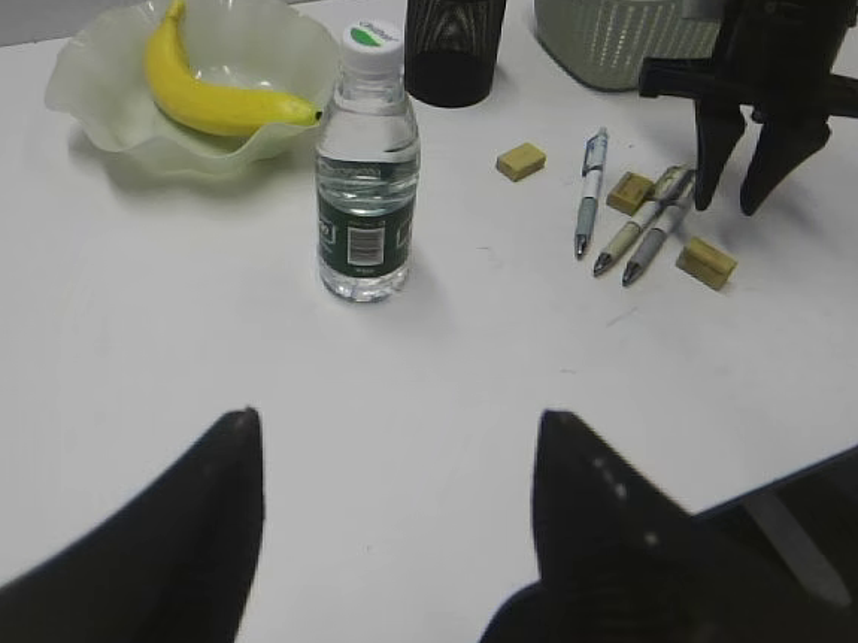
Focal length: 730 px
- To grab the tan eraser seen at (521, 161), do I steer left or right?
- Right
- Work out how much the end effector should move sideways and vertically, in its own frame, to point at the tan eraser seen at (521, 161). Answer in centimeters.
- 9.8 centimeters to the right, 4.8 centimeters down
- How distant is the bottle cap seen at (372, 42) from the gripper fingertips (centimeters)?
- Around 26.1 centimeters
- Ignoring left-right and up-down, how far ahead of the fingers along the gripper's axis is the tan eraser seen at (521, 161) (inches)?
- Around 17.0 inches
